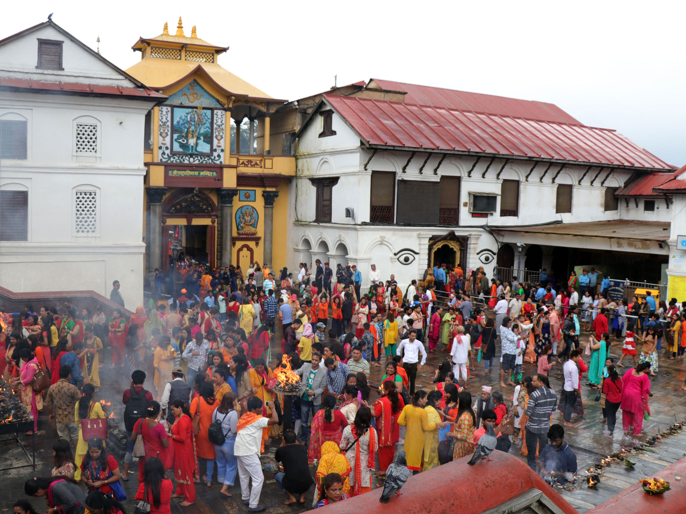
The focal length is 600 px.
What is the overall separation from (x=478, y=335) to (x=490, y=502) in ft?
35.9

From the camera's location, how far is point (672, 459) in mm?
8321

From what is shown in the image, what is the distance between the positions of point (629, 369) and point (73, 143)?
17.3 metres

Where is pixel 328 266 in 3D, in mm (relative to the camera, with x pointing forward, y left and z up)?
(24744, 609, -410)

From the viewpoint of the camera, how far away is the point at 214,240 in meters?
27.6

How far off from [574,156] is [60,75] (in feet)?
74.0

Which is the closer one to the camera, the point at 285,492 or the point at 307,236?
the point at 285,492

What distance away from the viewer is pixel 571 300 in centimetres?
2128

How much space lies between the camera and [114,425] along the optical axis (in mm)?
8906

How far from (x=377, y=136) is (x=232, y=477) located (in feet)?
58.2

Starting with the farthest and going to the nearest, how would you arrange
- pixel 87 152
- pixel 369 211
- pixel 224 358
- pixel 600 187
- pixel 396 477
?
1. pixel 600 187
2. pixel 369 211
3. pixel 87 152
4. pixel 224 358
5. pixel 396 477

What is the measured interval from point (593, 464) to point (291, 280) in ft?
56.1

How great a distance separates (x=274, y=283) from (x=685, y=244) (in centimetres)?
1529

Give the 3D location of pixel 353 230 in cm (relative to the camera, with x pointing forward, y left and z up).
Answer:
(2458, -41, 109)

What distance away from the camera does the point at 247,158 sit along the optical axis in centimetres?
2777

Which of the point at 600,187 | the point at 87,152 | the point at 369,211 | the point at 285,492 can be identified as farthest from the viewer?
the point at 600,187

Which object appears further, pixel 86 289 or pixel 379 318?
pixel 86 289

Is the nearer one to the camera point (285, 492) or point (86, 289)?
point (285, 492)

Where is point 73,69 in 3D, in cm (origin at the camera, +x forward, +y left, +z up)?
(1905, 869, 606)

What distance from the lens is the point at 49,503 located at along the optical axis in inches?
234

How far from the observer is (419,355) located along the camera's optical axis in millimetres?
12399

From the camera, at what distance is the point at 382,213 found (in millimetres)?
25122

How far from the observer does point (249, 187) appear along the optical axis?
28.4 meters
